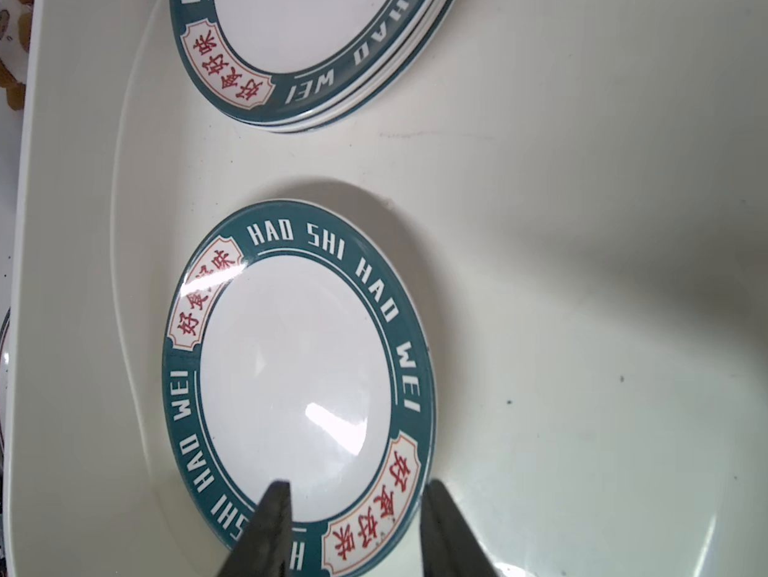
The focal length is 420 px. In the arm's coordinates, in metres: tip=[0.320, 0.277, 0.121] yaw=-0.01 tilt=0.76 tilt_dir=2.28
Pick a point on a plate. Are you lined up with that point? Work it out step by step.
Plate: pixel (298, 363)
Where the gripper would land if it went straight down: (474, 405)
Offset right in the picture ≈ -0.093 m
Offset up in the picture ≈ 0.010 m
Picture right, in the arm's axes = (cos(yaw), sin(yaw)) = (cos(-0.01), sin(-0.01)) = (1.000, -0.010)
Picture up, in the arm's axes = (-sin(yaw), cos(yaw)) = (0.010, 1.000)
Move = offset right * picture right + offset up * picture up = -0.093 * (1.000, -0.010) + 0.010 * (0.010, 1.000) = (-0.093, 0.011) m
New position = tip + move = (0.320, 0.277) + (-0.093, 0.011) = (0.227, 0.288) m
Length of the move = sqrt((-0.093)^2 + 0.011^2) = 0.094 m
Lined up (within 0.02 m)? 0.094 >= 0.02, so no
